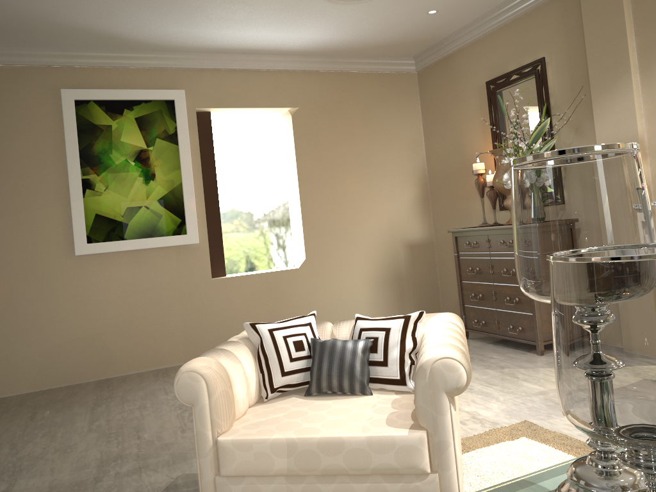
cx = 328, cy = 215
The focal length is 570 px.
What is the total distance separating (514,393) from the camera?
2.79 metres

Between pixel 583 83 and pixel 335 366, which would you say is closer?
pixel 335 366

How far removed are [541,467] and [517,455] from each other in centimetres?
13

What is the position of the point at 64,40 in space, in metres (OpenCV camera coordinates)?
(-1.81, -1.20, 3.90)

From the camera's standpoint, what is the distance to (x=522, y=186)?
3.59ft

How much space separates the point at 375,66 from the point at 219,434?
401cm

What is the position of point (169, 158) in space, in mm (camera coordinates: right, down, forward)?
(-1196, -430, 4280)

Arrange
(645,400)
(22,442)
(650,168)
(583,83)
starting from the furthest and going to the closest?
(583,83) → (650,168) → (22,442) → (645,400)

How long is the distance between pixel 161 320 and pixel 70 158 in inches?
52.5

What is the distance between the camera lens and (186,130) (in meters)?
4.32

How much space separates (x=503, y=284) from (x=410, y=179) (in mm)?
1667

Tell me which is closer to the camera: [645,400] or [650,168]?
[645,400]

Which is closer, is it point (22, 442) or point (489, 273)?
point (22, 442)

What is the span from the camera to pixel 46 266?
394 centimetres

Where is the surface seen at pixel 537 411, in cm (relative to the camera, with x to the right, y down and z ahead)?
(93, 87, 251)

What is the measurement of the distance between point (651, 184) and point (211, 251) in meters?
3.08

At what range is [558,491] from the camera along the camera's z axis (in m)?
1.13

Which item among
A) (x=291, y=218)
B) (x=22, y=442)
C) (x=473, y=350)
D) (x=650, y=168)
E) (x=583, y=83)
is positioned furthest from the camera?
(x=291, y=218)

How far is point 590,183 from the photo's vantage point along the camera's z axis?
1.00 m

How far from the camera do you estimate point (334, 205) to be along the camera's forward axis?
4835 mm

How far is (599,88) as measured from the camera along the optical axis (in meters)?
3.37

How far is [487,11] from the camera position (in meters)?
4.22

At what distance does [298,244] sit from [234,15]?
194 cm
